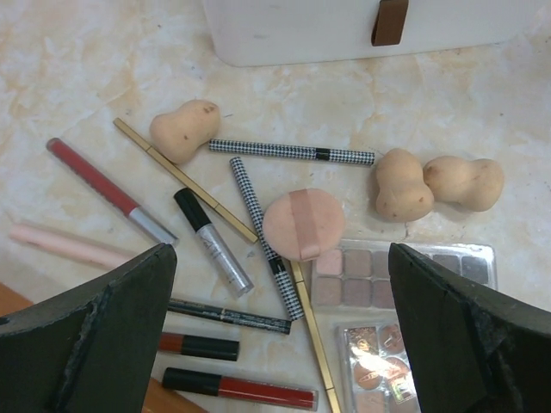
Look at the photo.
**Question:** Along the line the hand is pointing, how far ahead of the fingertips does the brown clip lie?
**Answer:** about 19.7cm

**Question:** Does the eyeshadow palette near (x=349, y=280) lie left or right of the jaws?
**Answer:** right

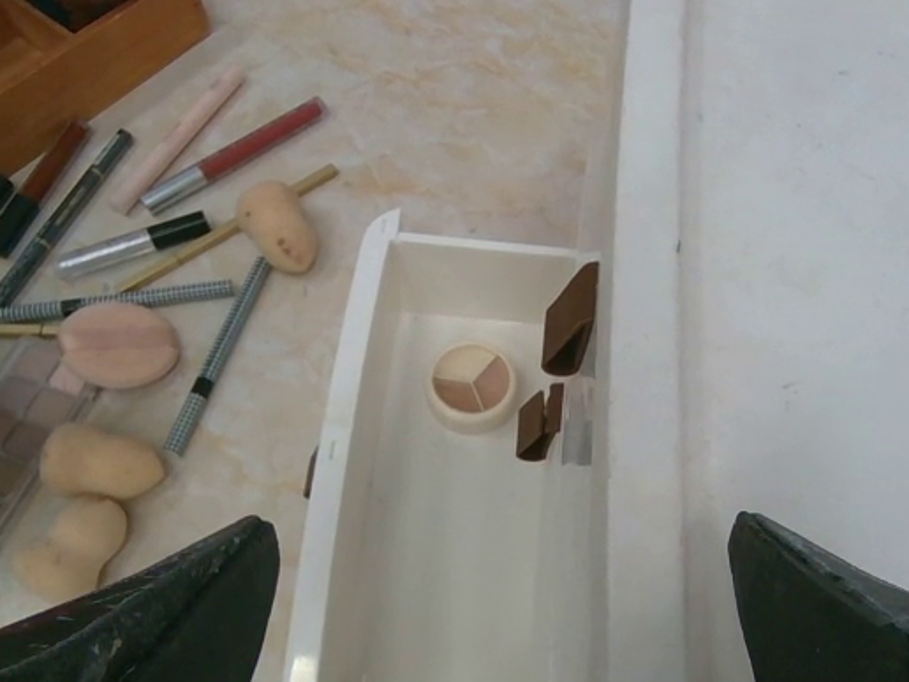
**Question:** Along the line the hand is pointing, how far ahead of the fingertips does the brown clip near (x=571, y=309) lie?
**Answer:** about 9.1cm

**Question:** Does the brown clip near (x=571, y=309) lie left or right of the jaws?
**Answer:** right

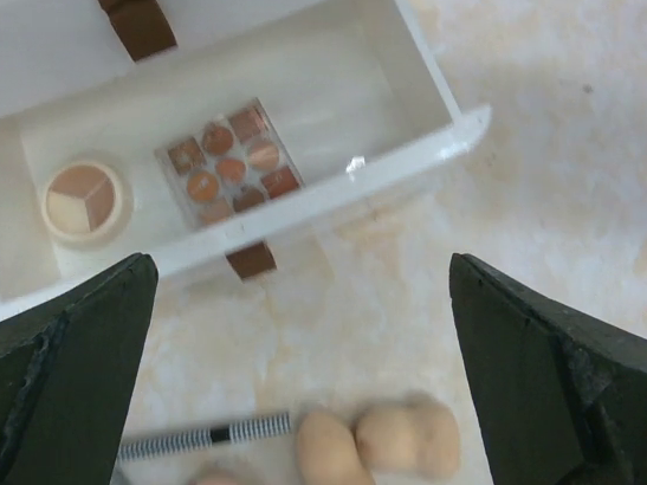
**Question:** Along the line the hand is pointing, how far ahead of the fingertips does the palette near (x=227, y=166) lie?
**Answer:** about 13.1cm

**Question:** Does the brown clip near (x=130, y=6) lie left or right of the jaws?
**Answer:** left

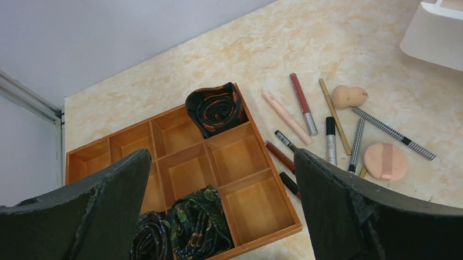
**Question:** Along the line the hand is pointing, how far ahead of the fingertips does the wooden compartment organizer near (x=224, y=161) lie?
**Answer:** about 14.4cm

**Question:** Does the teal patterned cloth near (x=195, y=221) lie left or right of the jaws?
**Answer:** left

